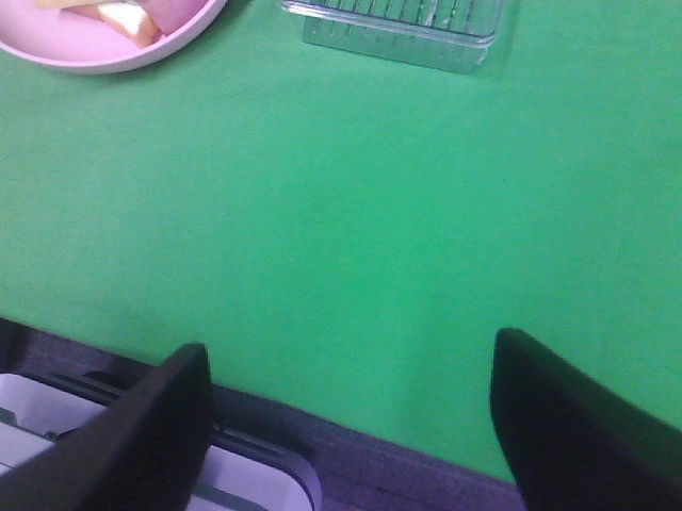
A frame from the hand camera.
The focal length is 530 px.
Input: Need depth of the point at (54, 279) from the camera.
Output: 33.8 cm.
Input: Quick one: depth of the point at (467, 295)?
Output: 32.0 cm.
Input: Please tell me the depth of the point at (355, 76) as seen from the camera.
Output: 35.5 cm.
Input: please estimate depth for the point at (100, 319)
Output: 33.1 cm.
